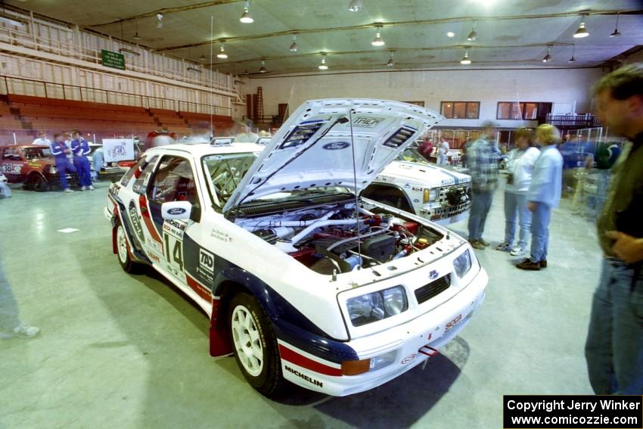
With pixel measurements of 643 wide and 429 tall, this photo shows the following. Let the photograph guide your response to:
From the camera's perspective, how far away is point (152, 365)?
2.51m

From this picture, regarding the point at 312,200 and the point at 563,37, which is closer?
the point at 312,200

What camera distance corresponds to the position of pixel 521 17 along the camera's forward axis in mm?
11953

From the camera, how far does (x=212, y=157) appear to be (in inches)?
116

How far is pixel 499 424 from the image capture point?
80.4 inches

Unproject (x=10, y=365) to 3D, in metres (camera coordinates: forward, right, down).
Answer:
(2.50, -2.08, 1.01)

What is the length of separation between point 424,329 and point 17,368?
8.64 ft

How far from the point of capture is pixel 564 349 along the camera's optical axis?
2.82m

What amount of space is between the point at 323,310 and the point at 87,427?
4.71 ft

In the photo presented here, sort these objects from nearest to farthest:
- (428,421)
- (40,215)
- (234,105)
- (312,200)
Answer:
(428,421), (312,200), (40,215), (234,105)

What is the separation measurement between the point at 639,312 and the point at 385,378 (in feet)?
3.55

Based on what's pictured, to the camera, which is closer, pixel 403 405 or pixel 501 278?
pixel 403 405

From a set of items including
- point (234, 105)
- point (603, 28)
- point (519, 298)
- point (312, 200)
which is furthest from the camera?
point (234, 105)

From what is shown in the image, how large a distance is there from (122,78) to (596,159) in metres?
20.4

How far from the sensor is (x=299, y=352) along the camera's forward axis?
6.03 ft

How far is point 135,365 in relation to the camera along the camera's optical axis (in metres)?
2.51

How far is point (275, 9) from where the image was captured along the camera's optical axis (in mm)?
11742

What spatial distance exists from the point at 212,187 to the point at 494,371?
7.69 feet

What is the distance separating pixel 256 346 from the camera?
2.18m

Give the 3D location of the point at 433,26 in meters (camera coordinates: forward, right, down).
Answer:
(13.38, 4.00, -6.73)

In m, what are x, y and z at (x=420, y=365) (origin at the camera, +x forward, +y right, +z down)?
(2.54, 0.67, 1.03)

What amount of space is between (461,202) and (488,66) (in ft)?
61.0

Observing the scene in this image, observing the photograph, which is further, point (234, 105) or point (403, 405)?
point (234, 105)
